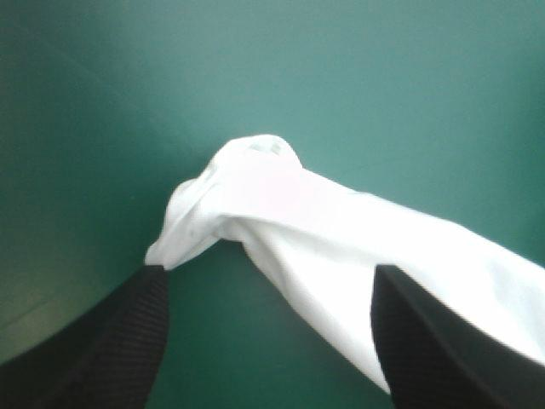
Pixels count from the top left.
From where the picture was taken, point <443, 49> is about 229 millimeters away.
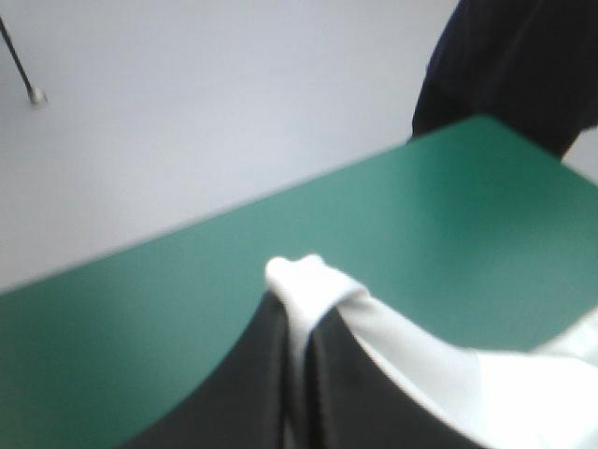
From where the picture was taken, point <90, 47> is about 2651 millimeters away.
